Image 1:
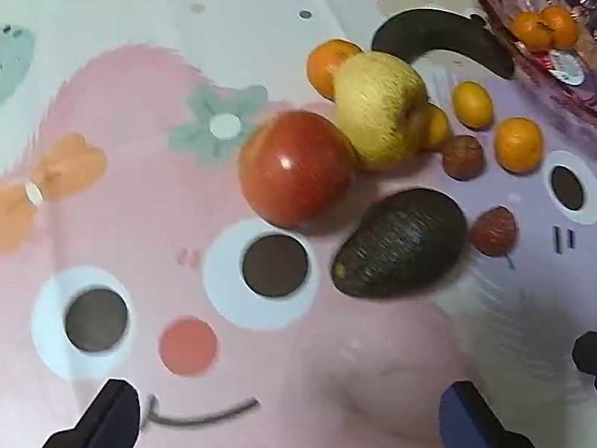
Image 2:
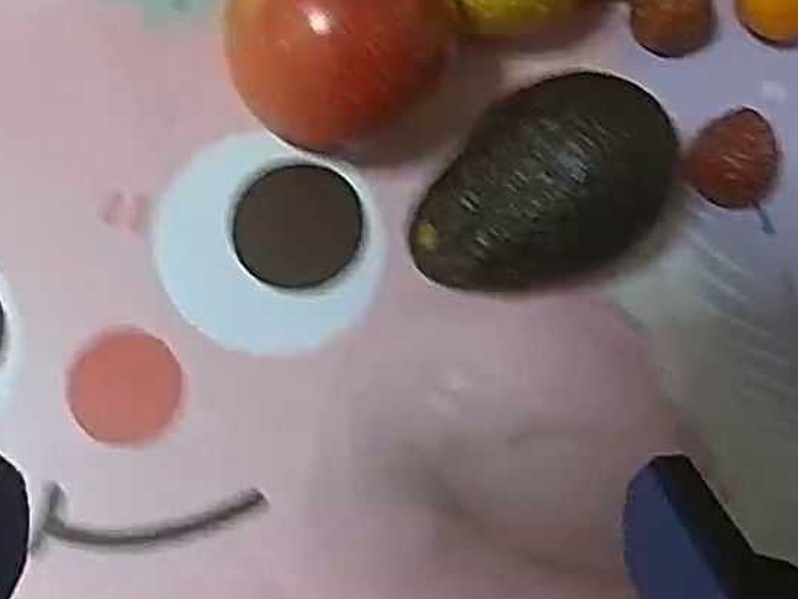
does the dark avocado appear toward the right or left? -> Right
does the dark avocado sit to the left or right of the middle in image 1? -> Right
